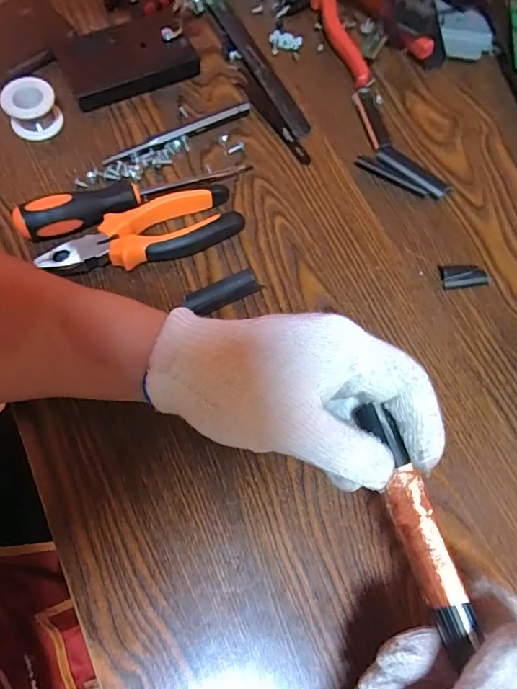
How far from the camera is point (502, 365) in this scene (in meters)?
0.340

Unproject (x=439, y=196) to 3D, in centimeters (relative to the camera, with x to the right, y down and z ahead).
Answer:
(15.2, -11.5, 40.8)

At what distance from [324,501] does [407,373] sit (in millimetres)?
119

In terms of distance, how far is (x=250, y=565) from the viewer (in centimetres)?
26.1

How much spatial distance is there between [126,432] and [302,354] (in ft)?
0.523

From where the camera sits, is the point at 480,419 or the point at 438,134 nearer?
the point at 480,419

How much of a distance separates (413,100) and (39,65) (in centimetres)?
33.6

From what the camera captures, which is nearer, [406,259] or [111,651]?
[111,651]

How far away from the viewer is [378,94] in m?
0.460

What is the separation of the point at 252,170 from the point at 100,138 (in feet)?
0.451

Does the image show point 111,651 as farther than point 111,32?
No

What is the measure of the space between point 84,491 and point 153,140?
0.297m

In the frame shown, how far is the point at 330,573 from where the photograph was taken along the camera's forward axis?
0.260 metres

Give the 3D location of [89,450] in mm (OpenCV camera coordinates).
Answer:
(-119, 78, 298)

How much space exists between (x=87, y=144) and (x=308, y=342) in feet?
1.062

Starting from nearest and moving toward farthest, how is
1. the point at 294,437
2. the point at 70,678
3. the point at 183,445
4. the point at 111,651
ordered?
1. the point at 294,437
2. the point at 111,651
3. the point at 183,445
4. the point at 70,678

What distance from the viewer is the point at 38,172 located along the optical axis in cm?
41.7

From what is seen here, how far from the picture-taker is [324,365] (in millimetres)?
215

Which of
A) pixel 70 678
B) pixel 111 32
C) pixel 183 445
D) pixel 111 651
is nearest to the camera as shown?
pixel 111 651

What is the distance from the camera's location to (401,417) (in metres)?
0.220

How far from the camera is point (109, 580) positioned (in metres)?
0.254

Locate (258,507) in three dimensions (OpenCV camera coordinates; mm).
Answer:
(0, 113, 282)

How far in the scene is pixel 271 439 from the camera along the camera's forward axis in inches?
8.35
